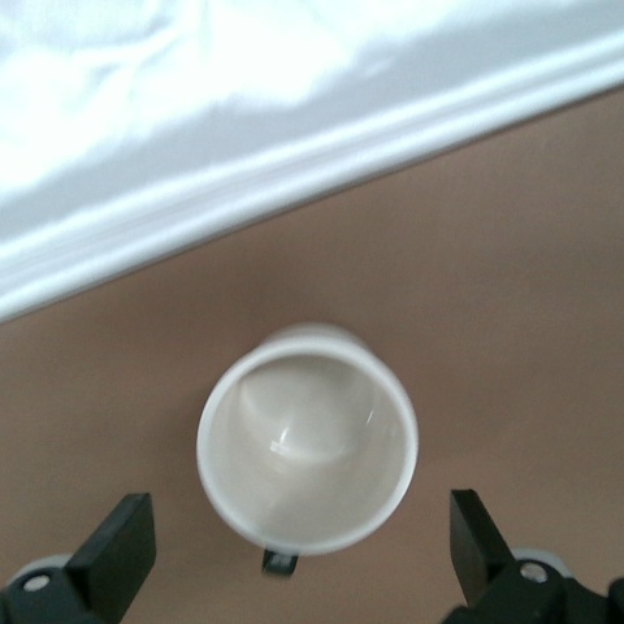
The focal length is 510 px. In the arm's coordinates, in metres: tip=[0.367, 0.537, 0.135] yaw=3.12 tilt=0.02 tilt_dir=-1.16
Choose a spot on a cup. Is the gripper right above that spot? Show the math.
Cup: at (308, 442)
Going straight down, the gripper lands at: (317, 395)
Gap right in the picture ≈ -0.005 m
Gap up in the picture ≈ -0.028 m
Picture right, in the arm's axes = (cos(yaw), sin(yaw)) = (cos(3.12), sin(3.12)) = (-1.000, 0.022)
Picture up, in the arm's axes = (-sin(yaw), cos(yaw)) = (-0.022, -1.000)
Move = gap right × picture right + gap up × picture up = -0.005 × (-1.000, 0.022) + (-0.028) × (-0.022, -1.000) = (0.006, 0.028) m
Target = tip + move = (0.367, 0.537) + (0.006, 0.028) = (0.373, 0.565) m
Length of the move = √(0.006² + 0.028²) = 0.029 m
Lined up (within 0.02 m)? 0.029 ≥ 0.02, so no
